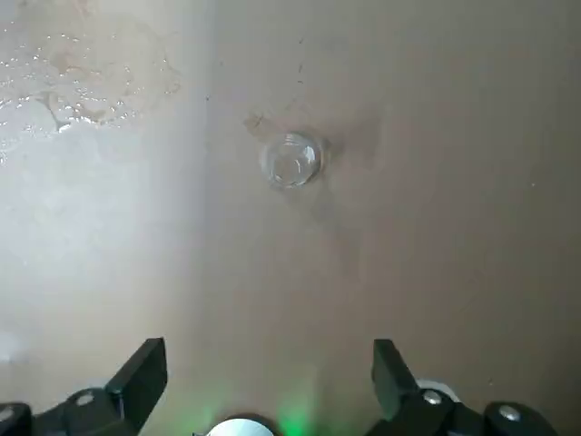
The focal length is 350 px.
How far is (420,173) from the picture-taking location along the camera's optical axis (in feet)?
1.860

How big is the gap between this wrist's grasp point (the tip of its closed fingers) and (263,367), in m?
0.553

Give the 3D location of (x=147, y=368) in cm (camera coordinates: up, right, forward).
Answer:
(-5.2, -5.1, 12.2)

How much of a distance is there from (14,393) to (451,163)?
35.62 inches

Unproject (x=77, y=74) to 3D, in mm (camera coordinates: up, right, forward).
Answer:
(222, -327, 533)

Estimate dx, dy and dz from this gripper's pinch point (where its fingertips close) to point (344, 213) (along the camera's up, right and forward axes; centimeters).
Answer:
(6.5, 9.6, 42.9)

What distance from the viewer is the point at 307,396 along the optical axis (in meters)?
0.675

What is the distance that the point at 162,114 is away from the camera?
0.547 metres

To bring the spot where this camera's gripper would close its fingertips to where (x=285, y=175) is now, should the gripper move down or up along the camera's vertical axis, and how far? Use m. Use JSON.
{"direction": "up", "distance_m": 0.125}

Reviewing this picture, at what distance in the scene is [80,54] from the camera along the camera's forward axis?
52.5 cm

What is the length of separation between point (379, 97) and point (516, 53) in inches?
8.35

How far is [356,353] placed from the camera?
65.1 centimetres

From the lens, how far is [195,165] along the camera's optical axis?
1.858ft

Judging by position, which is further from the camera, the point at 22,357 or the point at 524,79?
the point at 22,357

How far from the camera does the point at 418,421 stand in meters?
0.086

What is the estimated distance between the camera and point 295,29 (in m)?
0.516

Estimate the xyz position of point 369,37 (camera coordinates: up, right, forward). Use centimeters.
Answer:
(26.9, 11.6, 51.8)

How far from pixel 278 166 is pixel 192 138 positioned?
0.142m

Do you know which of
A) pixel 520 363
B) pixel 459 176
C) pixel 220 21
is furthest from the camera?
pixel 520 363

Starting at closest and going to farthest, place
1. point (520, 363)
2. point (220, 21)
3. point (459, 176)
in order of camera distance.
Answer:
1. point (220, 21)
2. point (459, 176)
3. point (520, 363)

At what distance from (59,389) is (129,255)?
32.1 centimetres

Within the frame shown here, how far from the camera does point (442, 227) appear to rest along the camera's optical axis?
23.20 inches

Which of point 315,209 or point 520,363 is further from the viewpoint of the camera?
point 520,363

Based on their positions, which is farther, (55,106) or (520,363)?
(520,363)

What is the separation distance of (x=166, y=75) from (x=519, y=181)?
0.585m

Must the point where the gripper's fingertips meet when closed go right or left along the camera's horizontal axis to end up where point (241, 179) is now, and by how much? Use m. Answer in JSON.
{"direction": "left", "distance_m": 0.074}

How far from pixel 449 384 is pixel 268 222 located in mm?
468
